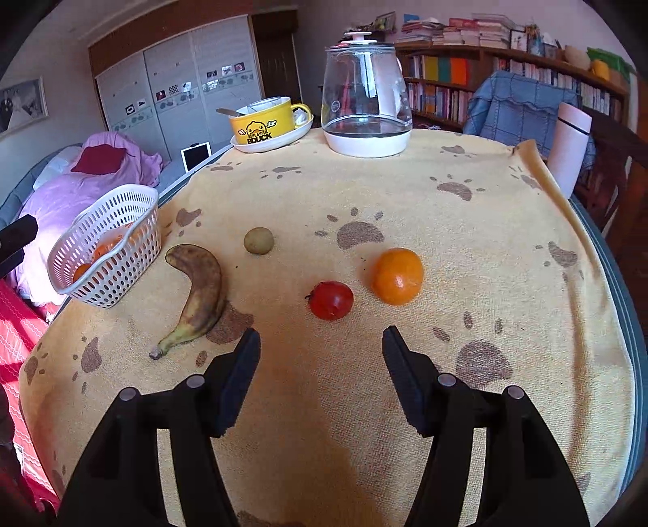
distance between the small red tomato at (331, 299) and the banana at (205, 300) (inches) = 3.8
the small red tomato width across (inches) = 1.2
